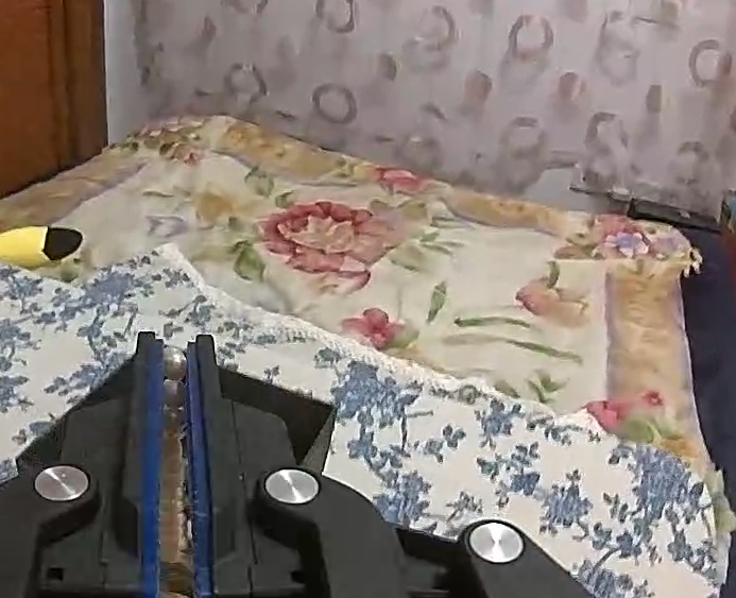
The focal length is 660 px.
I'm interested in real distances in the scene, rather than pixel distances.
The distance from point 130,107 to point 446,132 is 122.0 cm.
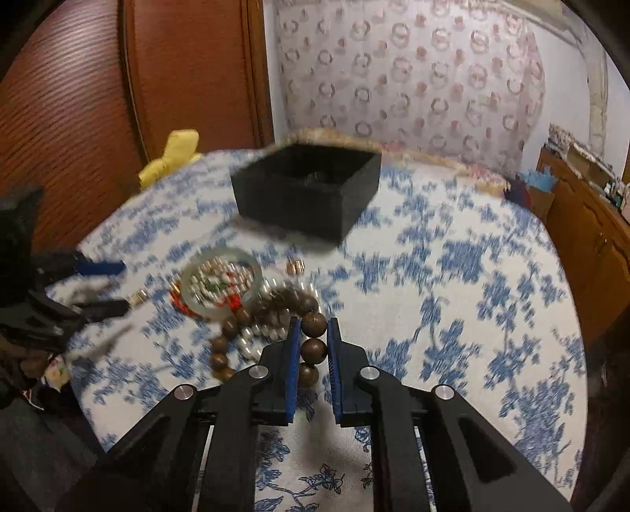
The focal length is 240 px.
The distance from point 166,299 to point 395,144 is 213.8 cm.
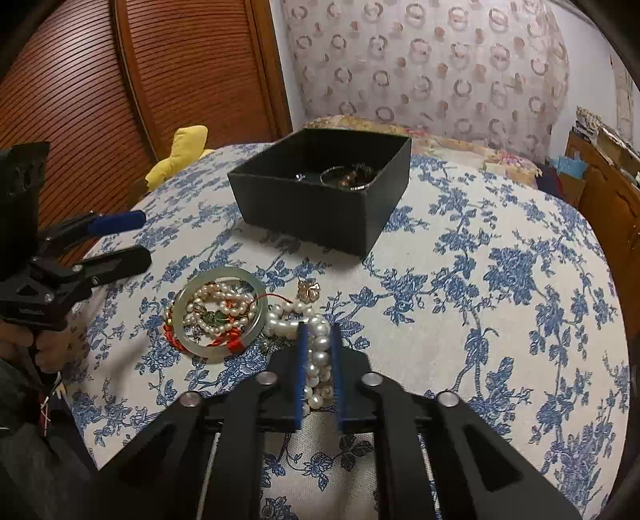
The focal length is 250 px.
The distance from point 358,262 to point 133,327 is 19.9 cm.
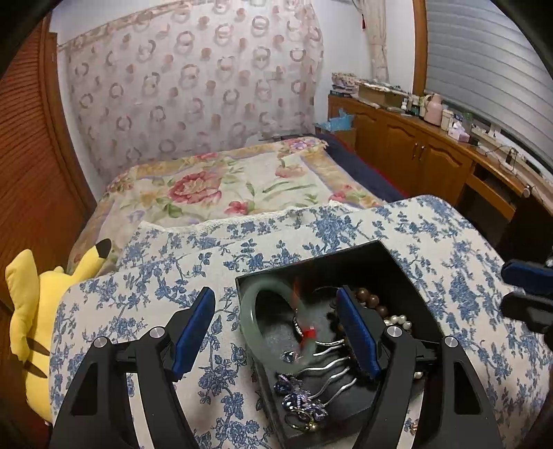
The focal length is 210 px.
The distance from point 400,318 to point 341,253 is 7.7 cm.
